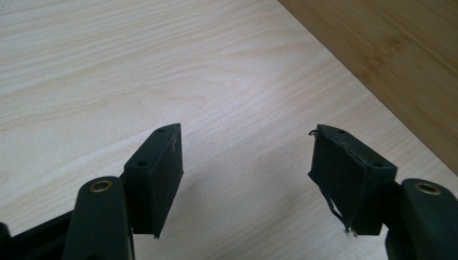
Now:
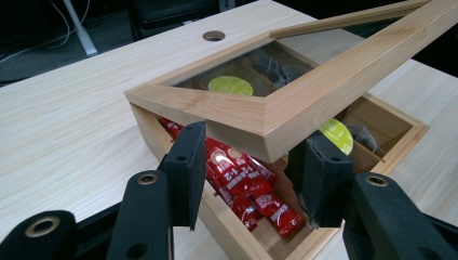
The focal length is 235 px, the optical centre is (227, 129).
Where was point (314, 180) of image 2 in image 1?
on the gripper
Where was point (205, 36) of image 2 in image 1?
out of view
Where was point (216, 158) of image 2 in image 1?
out of view
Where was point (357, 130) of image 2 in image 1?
out of view
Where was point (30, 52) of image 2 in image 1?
out of view
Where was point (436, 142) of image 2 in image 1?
out of view
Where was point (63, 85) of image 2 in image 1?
out of view
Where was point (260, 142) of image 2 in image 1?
moved
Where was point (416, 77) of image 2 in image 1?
out of view
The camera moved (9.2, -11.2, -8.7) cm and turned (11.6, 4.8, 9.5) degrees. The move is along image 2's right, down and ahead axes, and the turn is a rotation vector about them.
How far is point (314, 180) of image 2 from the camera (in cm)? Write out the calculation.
Same point in image 1: it moves with the camera, so can't triangulate
Depth by eye ≈ 8.1 cm
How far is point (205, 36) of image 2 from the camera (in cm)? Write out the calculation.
Same point in image 1: out of view, so can't triangulate
Depth by eye ≈ 52.5 cm
